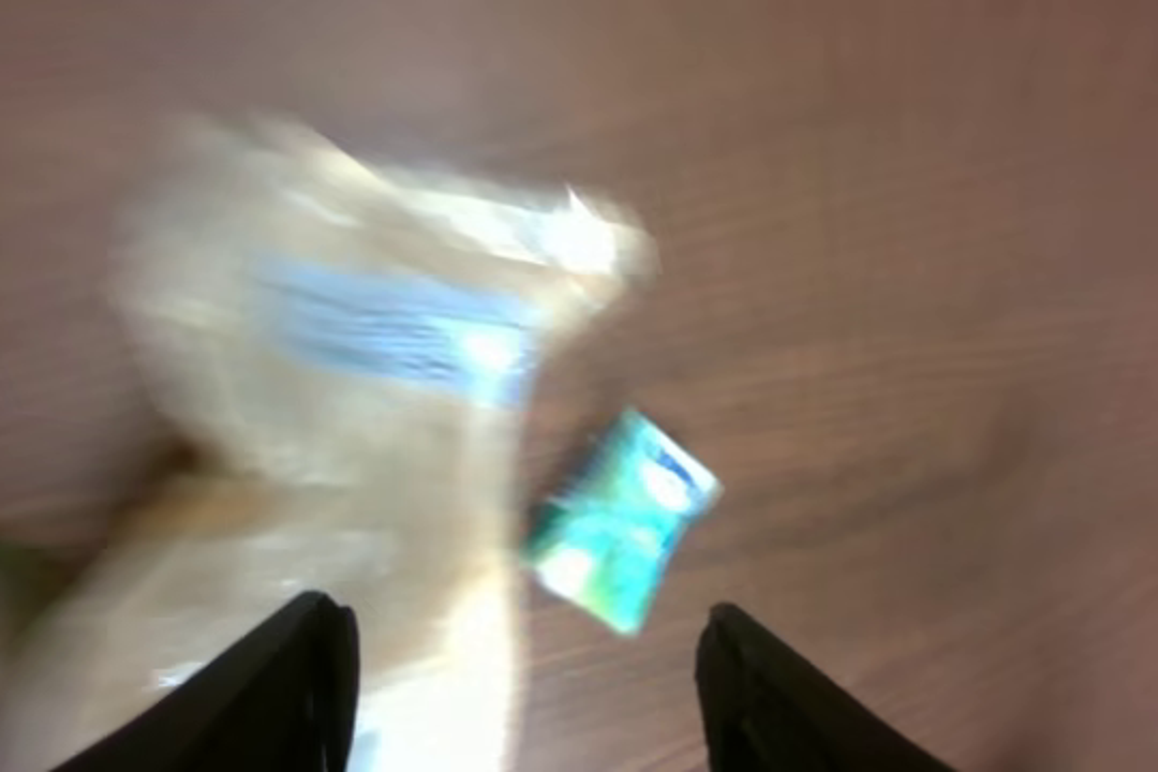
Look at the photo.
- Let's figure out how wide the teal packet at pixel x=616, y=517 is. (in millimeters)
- The true width of the teal packet at pixel x=616, y=517 is 50 millimeters.
